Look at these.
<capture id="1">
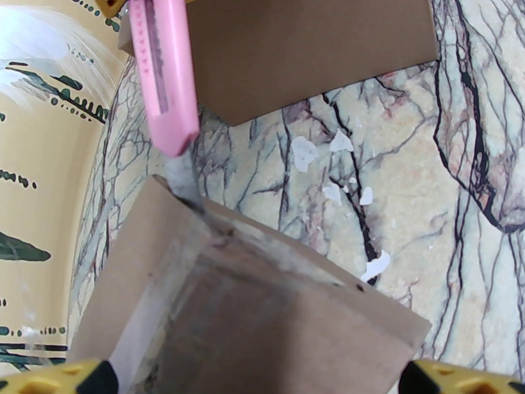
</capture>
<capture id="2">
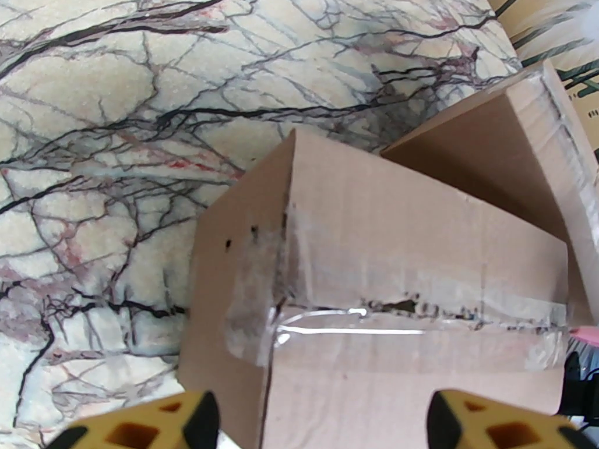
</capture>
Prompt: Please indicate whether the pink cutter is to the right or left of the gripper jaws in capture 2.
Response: right

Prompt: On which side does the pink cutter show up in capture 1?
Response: left

